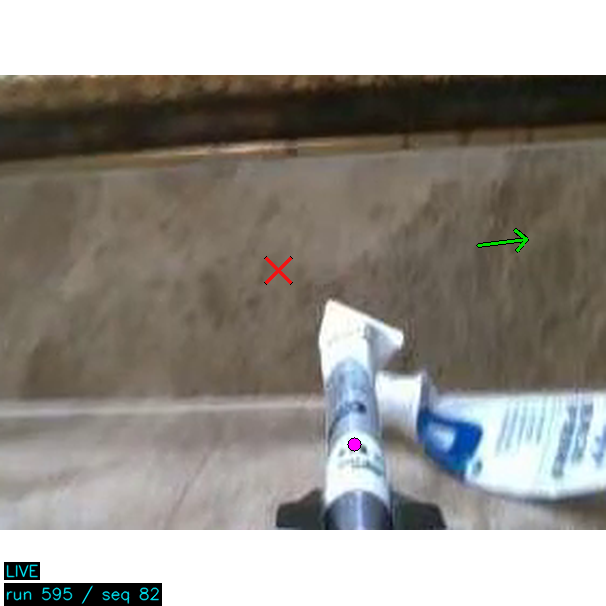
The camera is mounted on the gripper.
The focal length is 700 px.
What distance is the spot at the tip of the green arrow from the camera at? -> 43.4 centimetres
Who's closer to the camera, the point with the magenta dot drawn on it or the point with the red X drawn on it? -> the point with the magenta dot drawn on it
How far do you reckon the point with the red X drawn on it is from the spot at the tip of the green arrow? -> 15.7 centimetres
